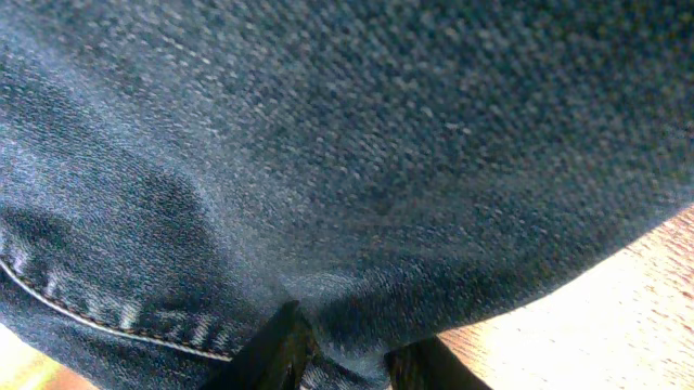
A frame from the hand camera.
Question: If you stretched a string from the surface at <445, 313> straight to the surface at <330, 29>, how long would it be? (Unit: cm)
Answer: 6.6

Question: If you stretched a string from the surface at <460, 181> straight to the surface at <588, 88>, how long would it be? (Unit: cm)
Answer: 2.7

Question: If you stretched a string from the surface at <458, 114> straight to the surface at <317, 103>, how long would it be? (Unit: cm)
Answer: 2.7

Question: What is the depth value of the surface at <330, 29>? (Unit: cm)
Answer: 6.2

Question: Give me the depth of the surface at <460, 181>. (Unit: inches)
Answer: 2.8

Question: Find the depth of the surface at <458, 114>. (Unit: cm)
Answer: 6.5

